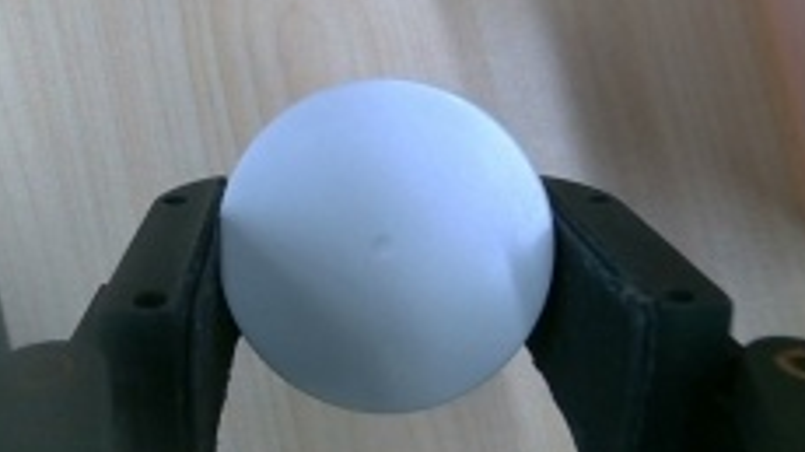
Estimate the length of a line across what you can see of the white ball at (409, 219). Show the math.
True span ≈ 3.8 cm
Opposite edges: (267, 362), (502, 127)
Span in the image = sqrt((502 - 267)^2 + (362 - 127)^2) = 332 px
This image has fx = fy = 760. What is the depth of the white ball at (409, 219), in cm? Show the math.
Depth = focal length * true span / span in the image = 760 * 3.8 / 332 = 8.7 cm
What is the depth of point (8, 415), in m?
0.063
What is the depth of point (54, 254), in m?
0.158
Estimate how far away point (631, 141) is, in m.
0.146
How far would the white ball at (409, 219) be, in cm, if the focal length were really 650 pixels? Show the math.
Depth = focal length * true span / span in the image = 650 * 3.8 / 332 = 7.4 cm
